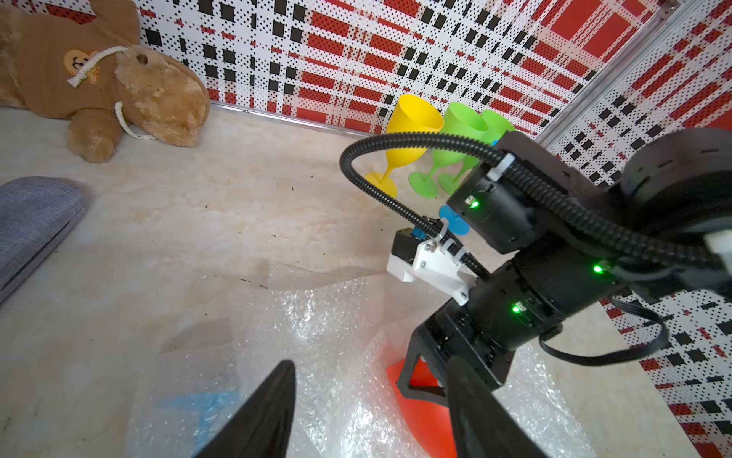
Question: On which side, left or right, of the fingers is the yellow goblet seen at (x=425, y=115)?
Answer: Measured against the claw, the yellow goblet seen at (x=425, y=115) lies right.

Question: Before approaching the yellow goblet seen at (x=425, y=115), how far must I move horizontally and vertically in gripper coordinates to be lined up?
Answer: To center the yellow goblet seen at (x=425, y=115) on the tool axis, the gripper moves 9.6 centimeters to the right and 4.8 centimeters up.

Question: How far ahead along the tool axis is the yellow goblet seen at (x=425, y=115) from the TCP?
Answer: The gripper's remaining advance to be level with the yellow goblet seen at (x=425, y=115) is 41.1 centimeters.

